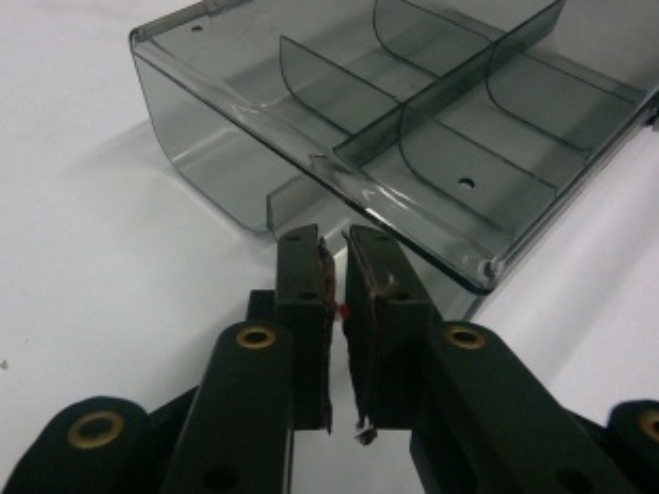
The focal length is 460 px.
Checking: how far is the spot at pixel 598,141 from my camera right now (inches)? No need to be exact. Number only. 7
When you look at this picture and think about how far things are from the camera, which would you say is nearer, the spot at pixel 129,326 or the spot at pixel 598,99? spot at pixel 129,326
Can you tell me which is farther away, the spot at pixel 574,235 or the spot at pixel 62,297? spot at pixel 574,235
In this picture, how far from the camera is the spot at pixel 233,269 (inches)? No need to be exact. Number only. 6
How far from the spot at pixel 233,269 is the spot at pixel 574,235 (inches)? No need to be exact. Number only. 5
depth of the spot at pixel 210,169
I need it in inches. No need to be exact. Number only. 6
